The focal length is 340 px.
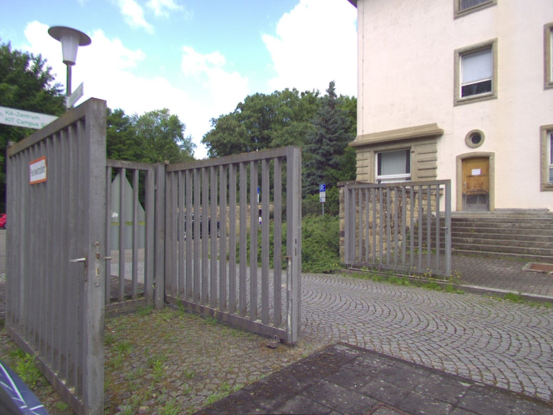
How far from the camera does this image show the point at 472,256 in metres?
10.3

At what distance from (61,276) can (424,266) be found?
8644 millimetres

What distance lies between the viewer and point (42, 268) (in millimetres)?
9756

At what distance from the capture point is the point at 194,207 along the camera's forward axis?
496 cm

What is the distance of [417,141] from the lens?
49.1ft

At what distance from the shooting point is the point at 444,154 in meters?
14.2

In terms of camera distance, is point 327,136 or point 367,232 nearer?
point 367,232

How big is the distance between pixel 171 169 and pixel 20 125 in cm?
256

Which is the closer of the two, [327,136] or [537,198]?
[537,198]

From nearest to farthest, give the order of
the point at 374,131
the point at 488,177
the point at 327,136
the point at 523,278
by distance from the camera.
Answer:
the point at 523,278
the point at 488,177
the point at 374,131
the point at 327,136

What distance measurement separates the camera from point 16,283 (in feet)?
24.9

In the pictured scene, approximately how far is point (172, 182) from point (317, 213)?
630 inches

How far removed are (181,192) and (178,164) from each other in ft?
1.34

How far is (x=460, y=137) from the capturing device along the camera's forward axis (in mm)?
13813

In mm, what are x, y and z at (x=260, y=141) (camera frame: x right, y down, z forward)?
(-2537, -10096, 54227)

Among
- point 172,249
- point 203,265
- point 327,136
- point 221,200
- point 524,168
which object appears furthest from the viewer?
point 327,136

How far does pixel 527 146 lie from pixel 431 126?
3535mm

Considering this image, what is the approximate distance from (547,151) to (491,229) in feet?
12.4

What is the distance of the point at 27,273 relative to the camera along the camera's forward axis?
9.12 metres

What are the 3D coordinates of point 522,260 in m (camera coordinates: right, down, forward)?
(6.80, 1.42, 9.43)

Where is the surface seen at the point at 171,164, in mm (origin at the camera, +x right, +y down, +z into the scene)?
(-1674, -665, 5521)

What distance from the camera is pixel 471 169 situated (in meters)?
13.7

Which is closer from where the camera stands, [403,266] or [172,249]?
[172,249]
